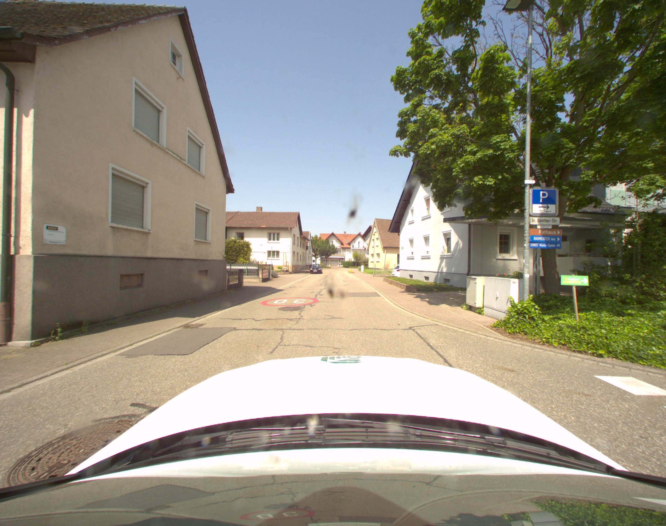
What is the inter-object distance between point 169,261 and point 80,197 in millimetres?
3206

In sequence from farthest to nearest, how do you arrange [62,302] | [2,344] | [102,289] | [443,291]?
[443,291] > [102,289] > [62,302] > [2,344]

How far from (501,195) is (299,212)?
32648 millimetres

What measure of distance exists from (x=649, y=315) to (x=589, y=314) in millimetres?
1185

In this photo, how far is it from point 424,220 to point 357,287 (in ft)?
22.1

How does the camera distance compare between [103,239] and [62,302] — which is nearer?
[62,302]

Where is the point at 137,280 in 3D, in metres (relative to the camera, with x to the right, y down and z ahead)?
(-5.70, 0.53, 7.10)

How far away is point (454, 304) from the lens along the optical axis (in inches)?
346

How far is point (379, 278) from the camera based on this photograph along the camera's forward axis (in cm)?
2394

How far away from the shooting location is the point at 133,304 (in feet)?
22.5

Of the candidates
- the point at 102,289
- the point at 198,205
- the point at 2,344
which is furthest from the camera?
the point at 198,205

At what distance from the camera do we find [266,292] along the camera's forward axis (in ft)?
44.6

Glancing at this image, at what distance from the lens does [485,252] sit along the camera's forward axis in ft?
42.6

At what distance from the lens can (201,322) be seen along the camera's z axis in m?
6.89

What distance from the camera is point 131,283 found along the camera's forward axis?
6873 mm

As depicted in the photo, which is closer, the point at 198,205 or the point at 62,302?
the point at 62,302

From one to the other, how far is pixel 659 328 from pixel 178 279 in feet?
41.1

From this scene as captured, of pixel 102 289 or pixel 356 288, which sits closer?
pixel 102 289

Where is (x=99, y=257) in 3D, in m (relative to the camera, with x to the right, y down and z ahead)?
(-5.57, -0.09, 5.82)

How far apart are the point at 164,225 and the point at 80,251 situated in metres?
2.89

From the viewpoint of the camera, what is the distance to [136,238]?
703 centimetres

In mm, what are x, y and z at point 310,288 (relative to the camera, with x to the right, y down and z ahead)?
(-1709, 1648, 15344)

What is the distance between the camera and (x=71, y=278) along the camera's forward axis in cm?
520
